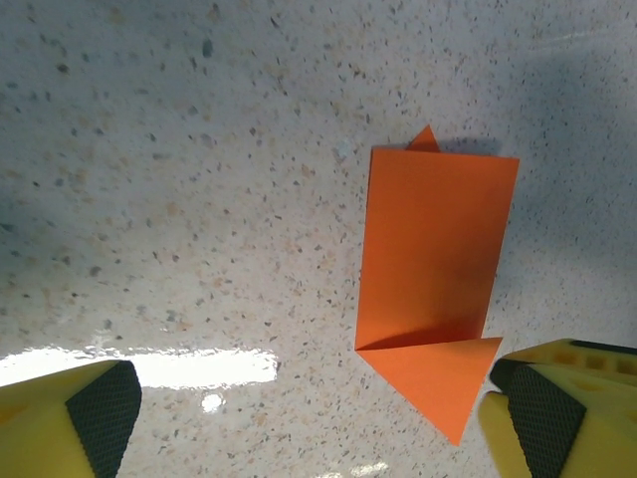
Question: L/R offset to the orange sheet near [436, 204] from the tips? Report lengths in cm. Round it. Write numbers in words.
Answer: six centimetres right

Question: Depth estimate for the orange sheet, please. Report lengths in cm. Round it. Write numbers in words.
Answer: twenty centimetres

